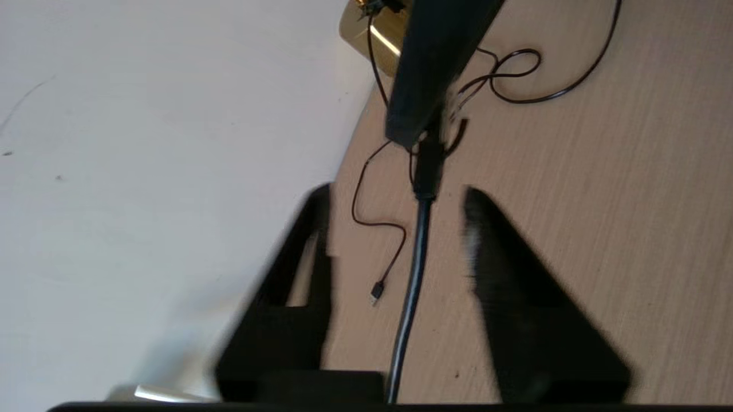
Q1. How far is the point at (32,216) from me, looking through this camera? (in cm) Return JSON.
A1. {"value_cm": 40.1}

Q2. Estimate depth: the point at (345,219). (in cm) Return JSON.
A2. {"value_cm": 56.3}

Q3. how far away is the point at (20,327) from the camera in this shot
(in cm) Return JSON.
A3. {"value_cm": 40.4}

Q4. What's the camera depth reading for the point at (313,135)? (in cm) Return JSON.
A4. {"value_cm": 58.0}

Q5. What's the distance to the point at (419,356) from the camera position? (in cm) Return JSON.
A5. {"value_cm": 38.1}

Q6. What's the depth to the point at (377,232)? (in cm) Return JSON.
A6. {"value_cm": 50.1}

